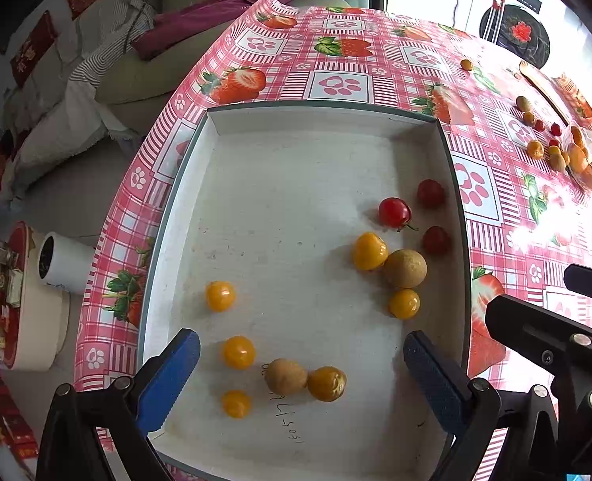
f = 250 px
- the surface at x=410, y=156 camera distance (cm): 19
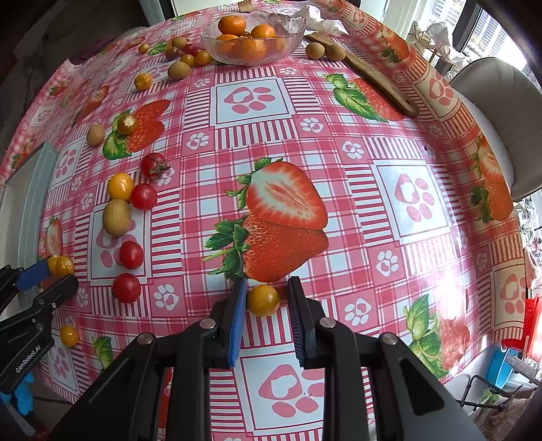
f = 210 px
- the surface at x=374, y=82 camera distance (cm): 17
